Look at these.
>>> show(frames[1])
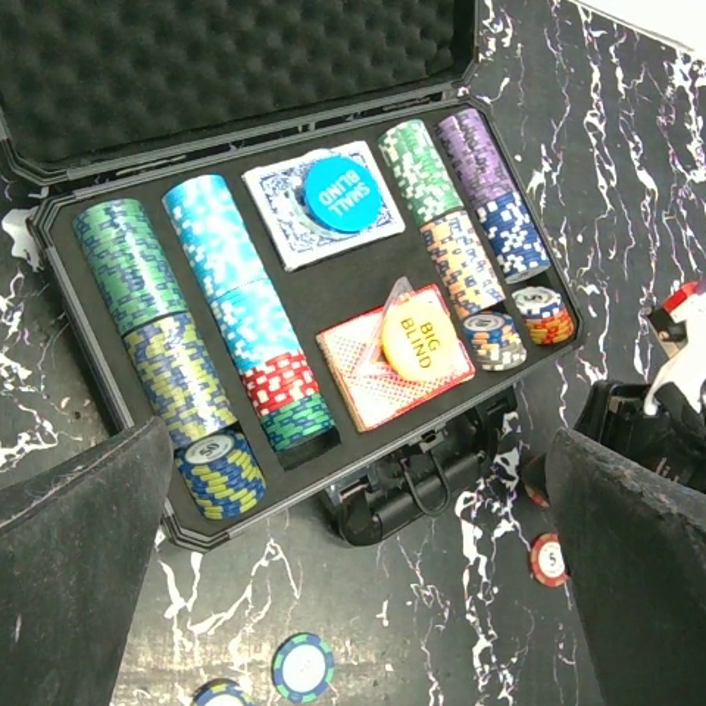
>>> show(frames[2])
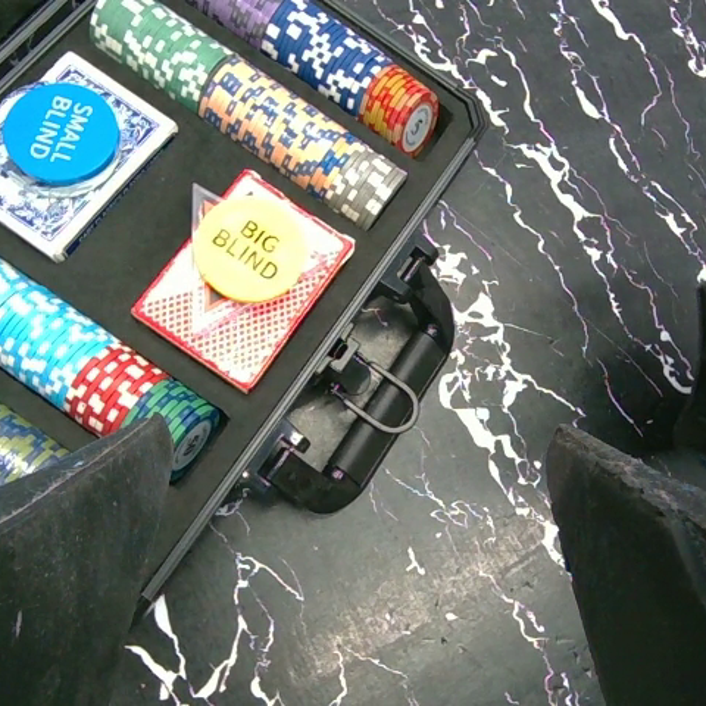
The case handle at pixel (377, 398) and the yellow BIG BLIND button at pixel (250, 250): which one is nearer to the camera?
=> yellow BIG BLIND button
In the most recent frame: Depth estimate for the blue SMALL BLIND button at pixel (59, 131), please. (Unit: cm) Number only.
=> 28.5
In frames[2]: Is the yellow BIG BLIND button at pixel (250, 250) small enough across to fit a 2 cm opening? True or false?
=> false
